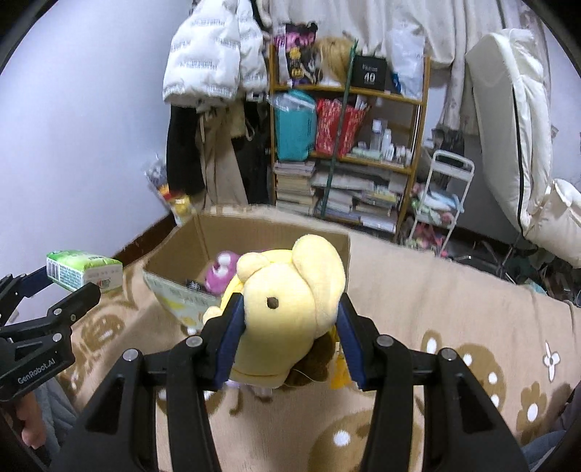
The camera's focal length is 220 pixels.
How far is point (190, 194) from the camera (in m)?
1.02
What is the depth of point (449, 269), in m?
0.40
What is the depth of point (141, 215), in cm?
105.0
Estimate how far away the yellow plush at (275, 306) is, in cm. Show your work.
Real size: about 5.6 cm
Edge pixels: (236, 272), (314, 340)
Apparent size = sqrt((314 - 236)^2 + (340 - 272)^2) = 103 px
Depth = focal length * real size / apparent size = 220 * 5.6 / 103 = 12.0 cm
